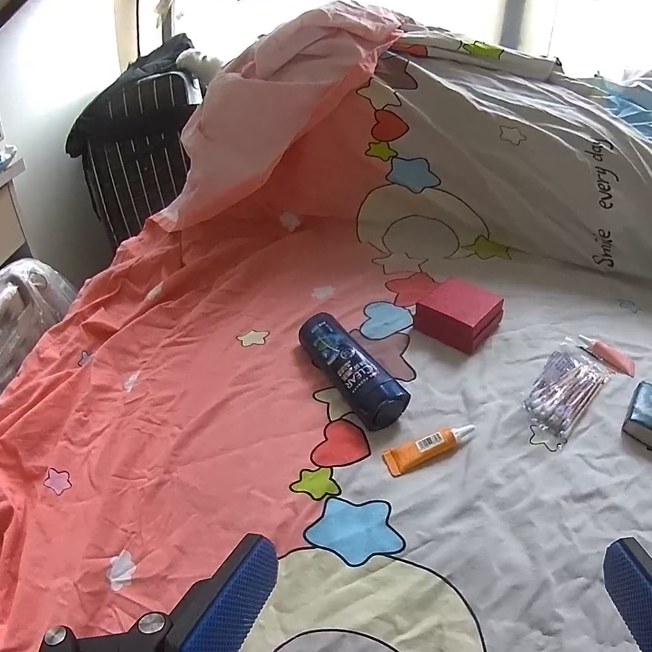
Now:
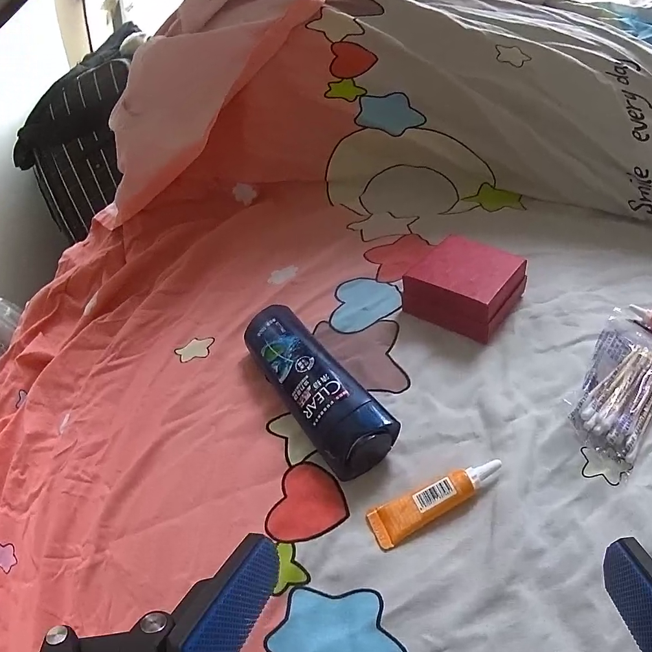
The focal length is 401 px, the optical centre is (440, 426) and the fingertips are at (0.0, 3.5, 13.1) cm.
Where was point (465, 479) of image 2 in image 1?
[450, 434]
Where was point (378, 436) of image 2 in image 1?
[396, 401]
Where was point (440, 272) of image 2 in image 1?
[442, 303]
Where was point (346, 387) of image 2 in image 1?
[376, 370]
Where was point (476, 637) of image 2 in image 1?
[452, 533]
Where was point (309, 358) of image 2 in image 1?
[351, 350]
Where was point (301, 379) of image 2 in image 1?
[345, 363]
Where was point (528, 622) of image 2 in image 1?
[488, 527]
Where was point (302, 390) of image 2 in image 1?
[345, 370]
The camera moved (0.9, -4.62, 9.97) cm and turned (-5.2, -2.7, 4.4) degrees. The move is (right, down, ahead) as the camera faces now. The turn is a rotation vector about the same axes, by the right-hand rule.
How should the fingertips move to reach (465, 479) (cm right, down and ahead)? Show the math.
Same point in image 1: (450, 434)
Lens distortion: small
Corrected for the turn = (450, 434) rotated by (5.2, 2.7, -4.4) degrees = (468, 396)
Parallax in y = 396 - 479 = -83 px
Pixels from centre = 396 - 426 = -30 px
Depth = (focal length × move down - pixels from centre × move ahead) / parallax = (401 × (-4.62) - (-30) × 9.97) / (-83) = (-1852.62 - (-299.1)) / (-83) = -1553.52 / (-83) = 18.7 cm
Right of the camera = (x - centre x) × depth / focal length = (465 - 440) × 18.7 / 401 = 1.2 cm
Down from the camera = (y - centre y) × depth / focal length = (479 - 426) × 18.7 / 401 = 2.5 cm
From the fingertips = (right, down, depth) - fingertips = (1.2, 2.5, 18.7) - (0.0, 3.5, 13.1) = (1.2, -1.0, 5.6) cm
Is that point where the fingertips would close? no
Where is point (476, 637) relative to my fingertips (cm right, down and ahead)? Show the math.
Same point in image 1: (452, 533)
Lens distortion: too large to triangulate
Estimated depth ≈ 15.6 cm
Right of the camera ≈ 1.5 cm
Down from the camera ≈ 9.1 cm
From the fingertips = (right, down, depth) - fingertips = (1.5, 9.1, 15.6) - (0.0, 3.5, 13.1) = (1.5, 5.6, 2.5) cm
Is that point where the fingertips would close? no
